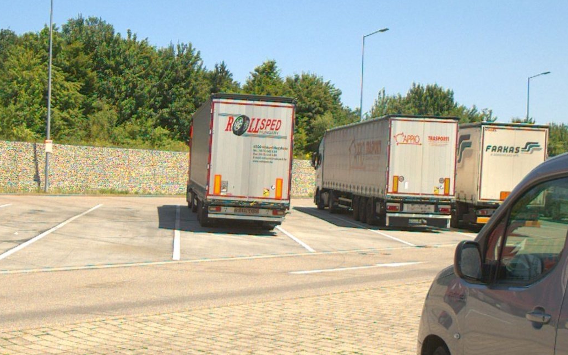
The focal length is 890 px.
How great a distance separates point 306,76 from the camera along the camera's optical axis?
74.5 meters

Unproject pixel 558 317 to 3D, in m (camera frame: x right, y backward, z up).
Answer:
(1.18, -3.99, -0.58)

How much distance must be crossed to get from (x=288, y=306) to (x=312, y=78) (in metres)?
64.7

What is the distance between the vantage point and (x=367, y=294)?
470 inches

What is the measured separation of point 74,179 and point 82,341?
42.6 m

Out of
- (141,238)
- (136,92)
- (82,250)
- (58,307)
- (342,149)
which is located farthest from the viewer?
(136,92)

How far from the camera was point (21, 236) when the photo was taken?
21.7m

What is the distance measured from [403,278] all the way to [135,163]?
39235 millimetres

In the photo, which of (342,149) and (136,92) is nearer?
(342,149)

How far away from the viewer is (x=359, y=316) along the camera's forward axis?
9.93 metres

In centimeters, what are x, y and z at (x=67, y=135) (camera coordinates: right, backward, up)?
(-1264, -5117, 234)

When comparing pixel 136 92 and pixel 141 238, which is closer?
pixel 141 238

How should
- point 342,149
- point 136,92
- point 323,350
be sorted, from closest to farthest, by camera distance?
point 323,350 → point 342,149 → point 136,92

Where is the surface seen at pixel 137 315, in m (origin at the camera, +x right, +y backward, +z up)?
(-1.52, -9.14, -1.37)

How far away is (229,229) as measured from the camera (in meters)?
28.5

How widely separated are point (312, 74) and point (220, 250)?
181 feet

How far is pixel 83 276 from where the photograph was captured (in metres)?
14.7

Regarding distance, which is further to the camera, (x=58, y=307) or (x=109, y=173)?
(x=109, y=173)

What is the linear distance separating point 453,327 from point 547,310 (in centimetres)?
116

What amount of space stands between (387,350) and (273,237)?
60.5ft

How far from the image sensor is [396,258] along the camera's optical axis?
802 inches

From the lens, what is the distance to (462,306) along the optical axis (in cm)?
516

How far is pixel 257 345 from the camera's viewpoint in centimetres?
797
